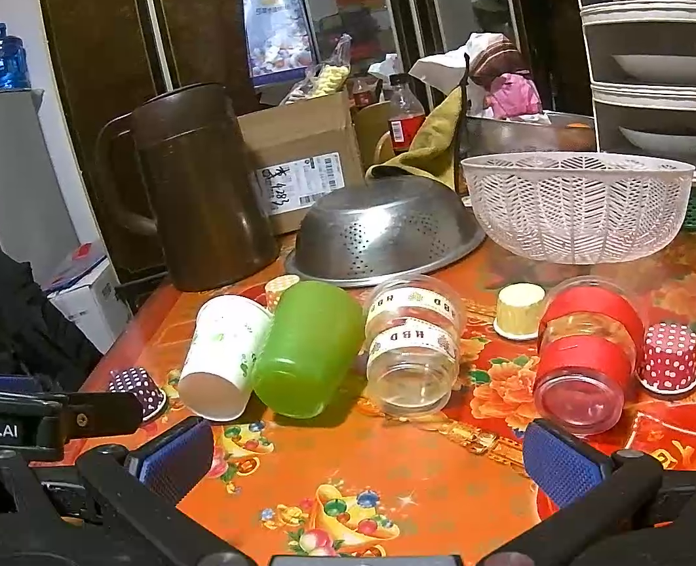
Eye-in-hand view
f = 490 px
<question>More than 430mm between the camera and point x=393, y=115? Return a boolean.</question>
<answer>true</answer>
<question>Along the viewing direction, how far away is point x=672, y=7?</question>
<answer>roughly 362mm</answer>
<question>What's the depth of point x=218, y=100 in this frame?</question>
<answer>roughly 562mm</answer>
<question>Please report the distance between the lens and point x=339, y=141.</question>
<answer>roughly 689mm</answer>
<question>In this picture, how far from the camera is point x=112, y=464?</question>
<answer>roughly 83mm</answer>
<question>Of point x=36, y=63 and point x=463, y=116, which one is farther from the camera?</question>
<answer>point x=36, y=63</answer>
<question>How far would I have to move to get from point x=112, y=464 to point x=672, y=7 in a straight line?</question>
<answer>roughly 571mm</answer>
<question>Give an estimate of the distance between point x=36, y=63 and point x=218, y=100.</question>
<answer>roughly 1457mm</answer>
